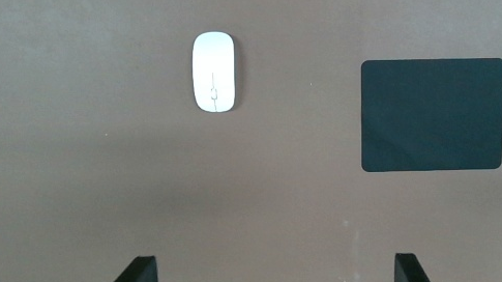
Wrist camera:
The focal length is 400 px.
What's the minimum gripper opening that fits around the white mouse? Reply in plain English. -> 5.9 centimeters or so.
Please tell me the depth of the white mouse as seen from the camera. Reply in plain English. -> Somewhere near 56.4 centimeters.
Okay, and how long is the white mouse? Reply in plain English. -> About 11.3 centimeters.
